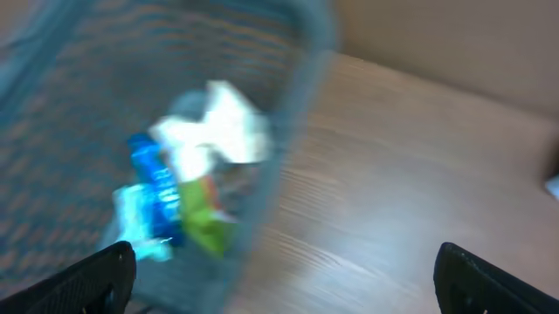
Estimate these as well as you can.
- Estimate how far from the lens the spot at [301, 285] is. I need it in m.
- About 0.457 m.
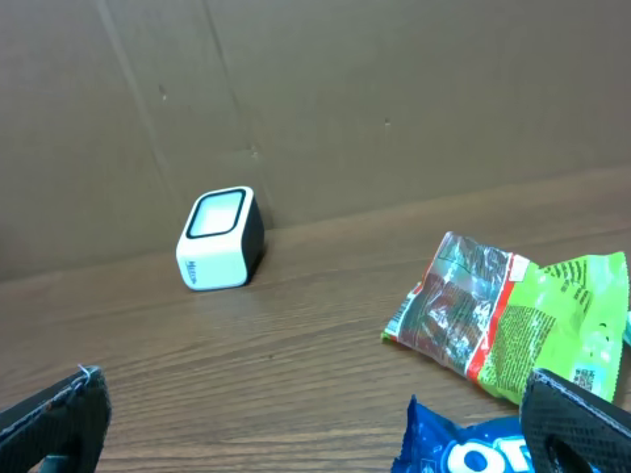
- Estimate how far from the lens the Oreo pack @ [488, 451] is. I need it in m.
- About 0.223 m.
